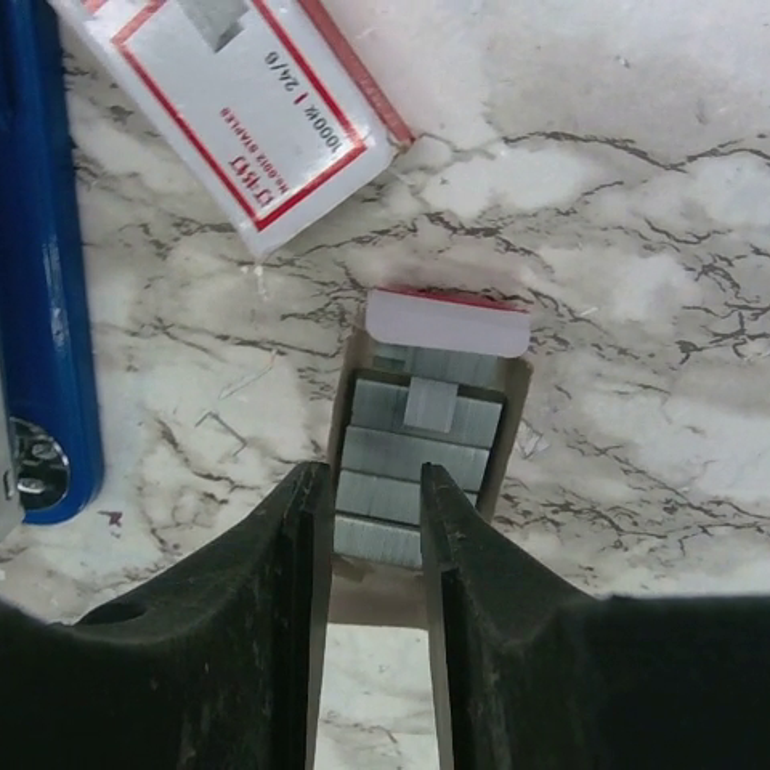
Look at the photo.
Input: How far are you from the red-and-white box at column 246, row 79? Measure from the fingertips.
Output: 8.2 cm
